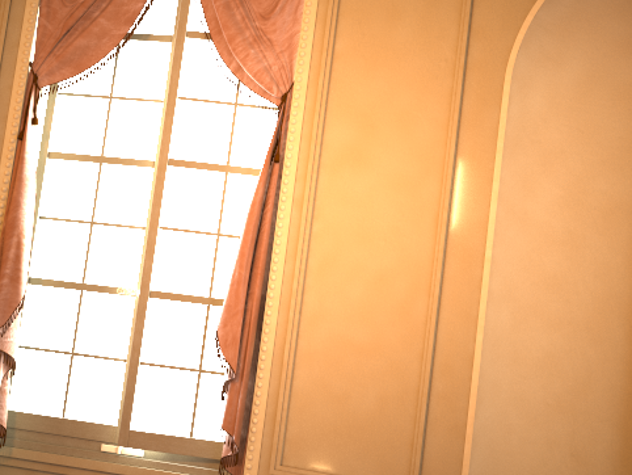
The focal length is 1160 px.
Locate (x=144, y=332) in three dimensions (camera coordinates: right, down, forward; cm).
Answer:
(-79, 44, 536)

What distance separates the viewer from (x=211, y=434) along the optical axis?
5299 mm

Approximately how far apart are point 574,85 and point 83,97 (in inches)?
94.4

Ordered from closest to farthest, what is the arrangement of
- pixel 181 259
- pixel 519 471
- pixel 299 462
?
pixel 519 471 < pixel 299 462 < pixel 181 259

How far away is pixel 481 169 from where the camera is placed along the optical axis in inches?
183

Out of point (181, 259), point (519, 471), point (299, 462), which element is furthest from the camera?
point (181, 259)

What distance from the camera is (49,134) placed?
18.6 ft

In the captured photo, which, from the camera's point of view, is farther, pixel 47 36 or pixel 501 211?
pixel 47 36

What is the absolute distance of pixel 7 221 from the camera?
17.3 feet

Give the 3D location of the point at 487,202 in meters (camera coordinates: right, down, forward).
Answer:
(0.68, -0.14, 4.60)

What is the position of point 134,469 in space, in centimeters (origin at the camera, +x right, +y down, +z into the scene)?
(-83, 106, 535)

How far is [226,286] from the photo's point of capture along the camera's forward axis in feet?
17.6

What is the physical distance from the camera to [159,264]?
5391 millimetres

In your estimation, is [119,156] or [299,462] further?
[119,156]

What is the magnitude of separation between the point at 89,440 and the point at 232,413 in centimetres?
84

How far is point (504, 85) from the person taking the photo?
4635 millimetres

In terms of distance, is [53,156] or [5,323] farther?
[53,156]

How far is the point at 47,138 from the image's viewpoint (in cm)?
568

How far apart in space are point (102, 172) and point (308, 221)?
118 centimetres

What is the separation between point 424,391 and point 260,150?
1.47m

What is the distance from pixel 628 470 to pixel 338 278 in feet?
4.56

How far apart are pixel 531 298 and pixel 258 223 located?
128cm

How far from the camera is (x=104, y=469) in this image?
538cm
